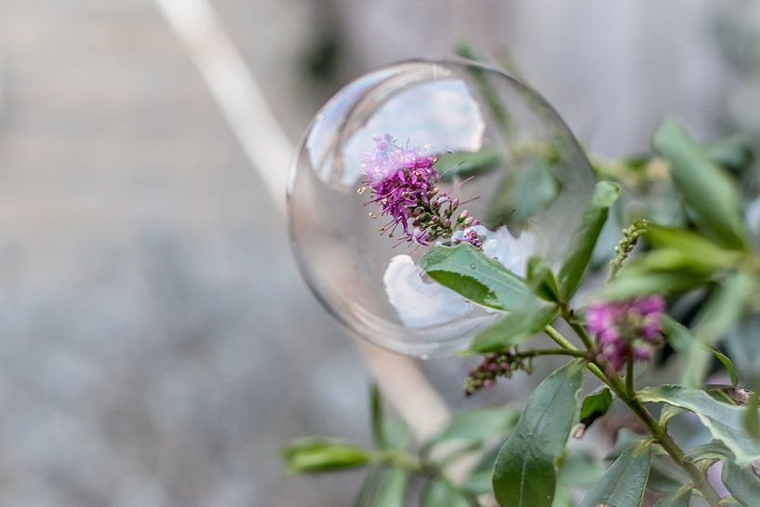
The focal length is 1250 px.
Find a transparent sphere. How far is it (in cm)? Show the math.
Position in the image: (469, 166)
Endpoints: (315, 291), (544, 101)
Apparent size = √((544 − 315)² + (291 − 101)²) = 298 px
True size ≈ 11.4 cm
Depth = focal length × true size / apparent size = 1250 × 11.4 / 298 = 47.8 cm
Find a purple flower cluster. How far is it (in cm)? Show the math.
Position in the image: (413, 194)
Endpoints: (372, 152), (477, 247)
Apparent size = √((477 − 372)² + (247 − 152)²) = 142 px
True size ≈ 4.7 cm
Depth = focal length × true size / apparent size = 1250 × 4.7 / 142 = 41.4 cm
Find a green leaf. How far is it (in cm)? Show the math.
Position in the image: (701, 183)
Endpoints: (661, 123), (743, 246)
Apparent size = √((743 − 661)² + (246 − 123)²) = 148 px
True size ≈ 4.9 cm
Depth = focal length × true size / apparent size = 1250 × 4.9 / 148 = 41.4 cm
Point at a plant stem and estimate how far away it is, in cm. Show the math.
Position in the image: (643, 417)
Endpoints: (550, 326), (719, 506)
Apparent size = √((719 − 550)² + (506 − 326)²) = 247 px
True size ≈ 8.1 cm
Depth = focal length × true size / apparent size = 1250 × 8.1 / 247 = 41.0 cm
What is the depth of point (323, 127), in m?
0.496
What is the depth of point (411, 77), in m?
0.495
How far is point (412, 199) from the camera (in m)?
0.403
